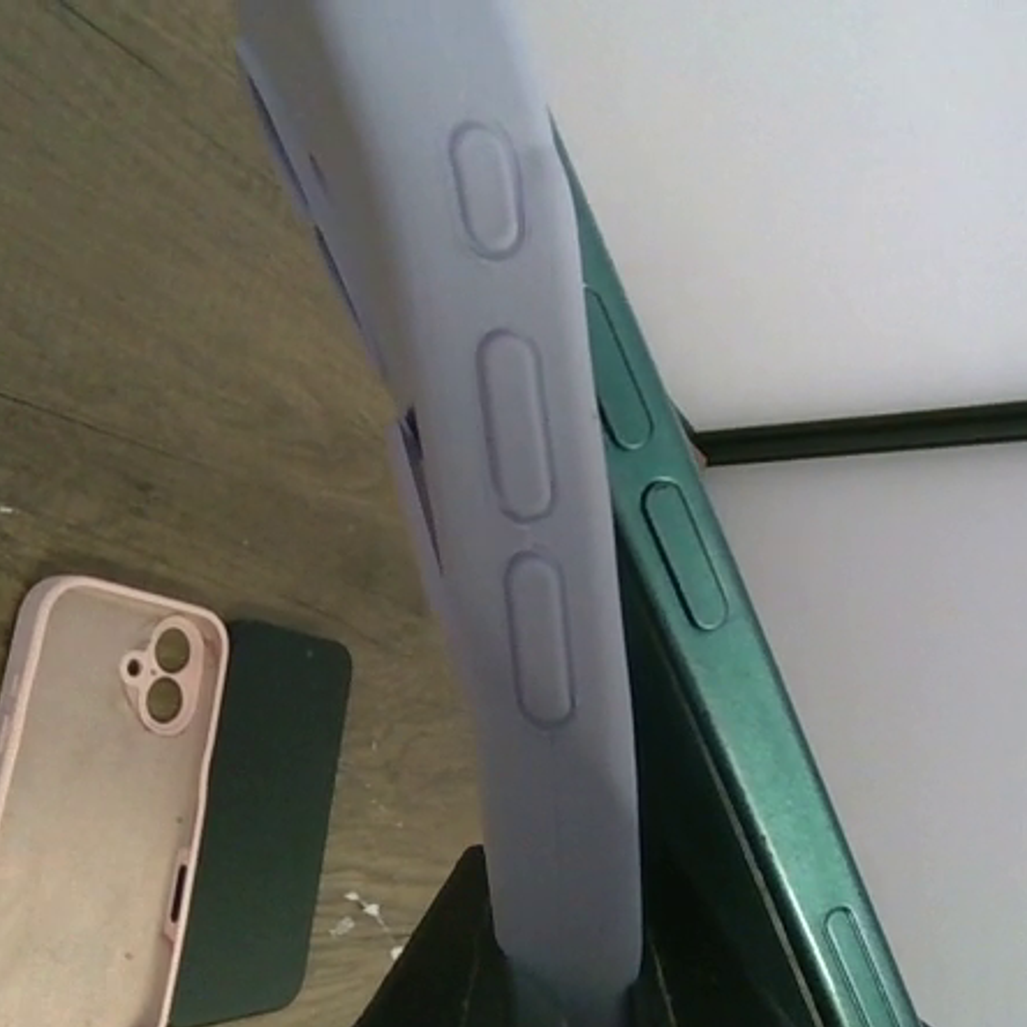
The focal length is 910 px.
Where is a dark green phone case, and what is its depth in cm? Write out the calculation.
Position in the image: (276, 757)
Edges: (234, 1018), (293, 632)
Apparent span = √((293 - 234)² + (1018 - 632)²) = 390 px
True span ≈ 14.6 cm
Distance = focal length · true span / apparent span = 910 · 14.6 / 390 = 34.1 cm
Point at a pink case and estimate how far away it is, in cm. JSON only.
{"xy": [65, 926], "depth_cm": 28.0}
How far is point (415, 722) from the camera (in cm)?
45.3
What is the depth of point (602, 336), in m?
0.07
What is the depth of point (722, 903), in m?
0.07
